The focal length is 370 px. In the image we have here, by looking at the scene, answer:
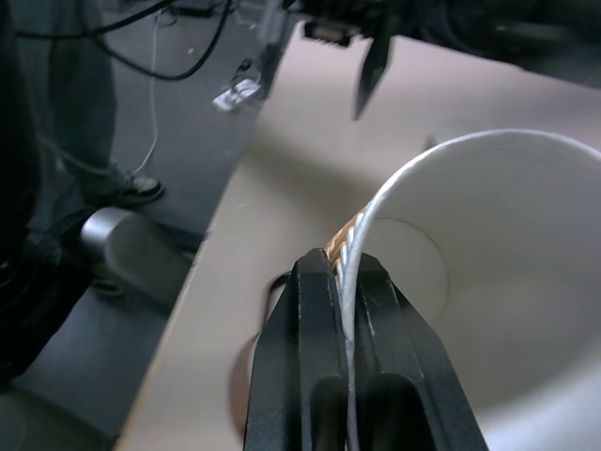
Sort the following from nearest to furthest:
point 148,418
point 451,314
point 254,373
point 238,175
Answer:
point 254,373, point 451,314, point 148,418, point 238,175

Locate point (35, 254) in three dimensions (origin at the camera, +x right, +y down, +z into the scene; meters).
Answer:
(-0.238, 0.027, 0.333)

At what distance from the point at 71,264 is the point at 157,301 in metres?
0.12

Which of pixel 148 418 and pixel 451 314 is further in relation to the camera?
pixel 148 418

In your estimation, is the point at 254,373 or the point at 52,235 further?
the point at 52,235

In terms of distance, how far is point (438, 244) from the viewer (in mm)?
129

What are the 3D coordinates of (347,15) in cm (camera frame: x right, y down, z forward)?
(3.4, -13.8, 24.3)

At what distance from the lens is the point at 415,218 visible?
121 millimetres

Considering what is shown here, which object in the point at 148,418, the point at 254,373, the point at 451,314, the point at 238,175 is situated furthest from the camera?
the point at 238,175

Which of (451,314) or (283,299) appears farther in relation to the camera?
(451,314)

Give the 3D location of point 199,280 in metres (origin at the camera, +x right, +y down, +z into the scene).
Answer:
(-0.084, 0.048, 0.322)

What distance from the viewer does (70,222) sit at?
1.351 ft

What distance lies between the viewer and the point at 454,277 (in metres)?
0.13

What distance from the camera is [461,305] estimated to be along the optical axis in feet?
0.43

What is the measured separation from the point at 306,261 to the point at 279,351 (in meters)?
0.02

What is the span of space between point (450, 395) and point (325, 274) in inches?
1.11

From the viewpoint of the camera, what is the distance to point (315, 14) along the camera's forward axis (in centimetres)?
24.6

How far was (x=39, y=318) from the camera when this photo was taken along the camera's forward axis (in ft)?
1.11

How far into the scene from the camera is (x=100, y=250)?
388 millimetres

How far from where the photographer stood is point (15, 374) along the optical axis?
34.9 cm

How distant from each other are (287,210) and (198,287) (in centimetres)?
11.4

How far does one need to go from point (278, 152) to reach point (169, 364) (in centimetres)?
23.8

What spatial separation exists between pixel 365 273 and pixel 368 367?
19 millimetres
